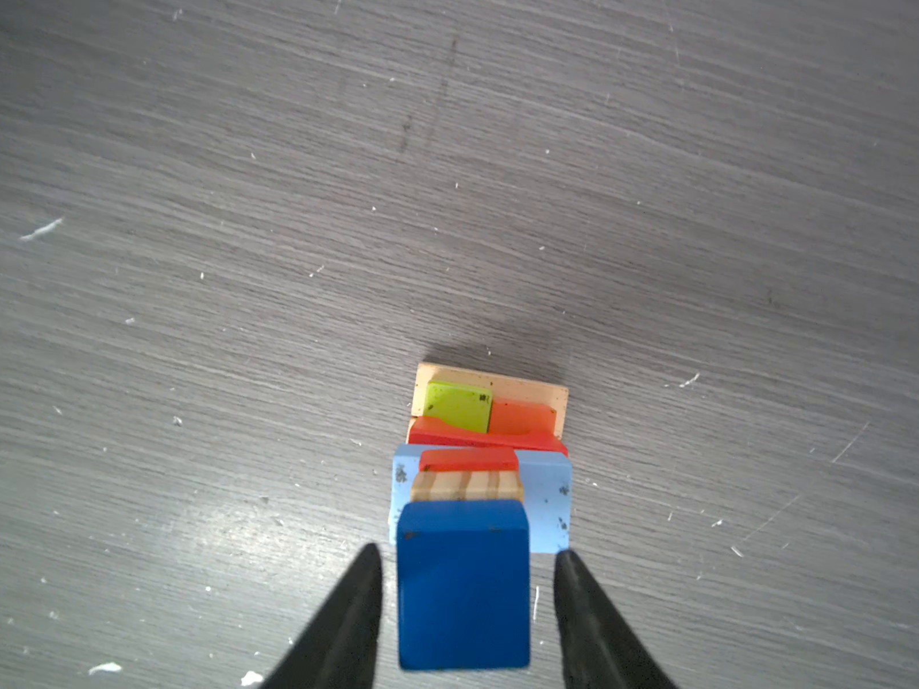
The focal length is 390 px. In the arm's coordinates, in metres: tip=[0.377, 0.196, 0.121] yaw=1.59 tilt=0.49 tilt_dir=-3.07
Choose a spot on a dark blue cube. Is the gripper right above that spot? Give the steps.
Dark blue cube: at (462, 590)
Where the gripper would land: (470, 567)
Error right in the picture ≈ -0.002 m
Error up in the picture ≈ 0.001 m
Picture right, in the arm's axes = (cos(yaw), sin(yaw)) = (cos(1.59), sin(1.59)) = (-0.019, 1.000)
Picture up, in the arm's axes = (-sin(yaw), cos(yaw)) = (-1.000, -0.019)
Move = error right * picture right + error up * picture up = -0.002 * (-0.019, 1.000) + 0.001 * (-1.000, -0.019) = (-0.001, -0.002) m
Target = tip + move = (0.377, 0.196) + (-0.001, -0.002) = (0.376, 0.194) m
Distance to move = sqrt((-0.001)^2 + (-0.002)^2) = 0.002 m
Lined up (within 0.02 m)? 0.002 < 0.02, so yes
